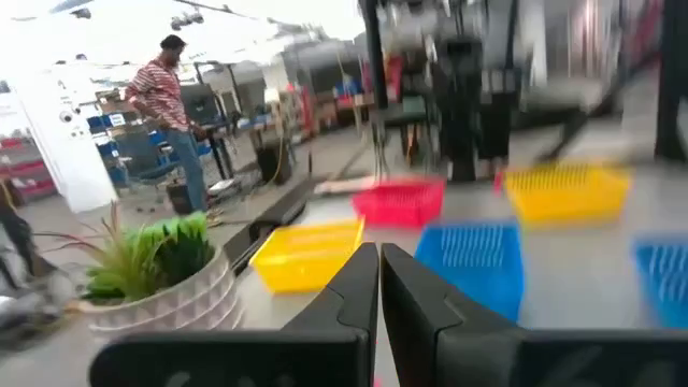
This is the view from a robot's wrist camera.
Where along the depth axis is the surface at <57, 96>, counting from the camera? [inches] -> 149.3
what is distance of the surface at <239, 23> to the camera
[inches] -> 159.1
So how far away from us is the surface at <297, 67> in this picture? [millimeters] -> 4102
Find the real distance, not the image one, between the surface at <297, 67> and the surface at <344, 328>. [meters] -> 4.372
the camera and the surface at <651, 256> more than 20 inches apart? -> No
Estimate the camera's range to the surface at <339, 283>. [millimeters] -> 76
